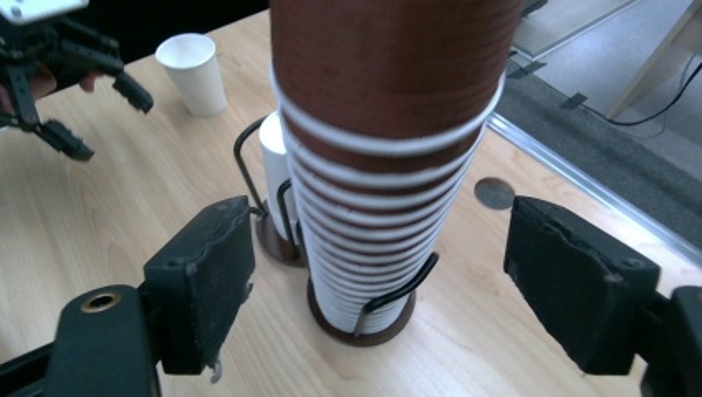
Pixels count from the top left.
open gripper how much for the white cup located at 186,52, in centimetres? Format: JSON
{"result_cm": 5.8}

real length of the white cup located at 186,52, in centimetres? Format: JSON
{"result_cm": 10.7}

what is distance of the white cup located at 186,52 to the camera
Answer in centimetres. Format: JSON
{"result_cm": 48.7}

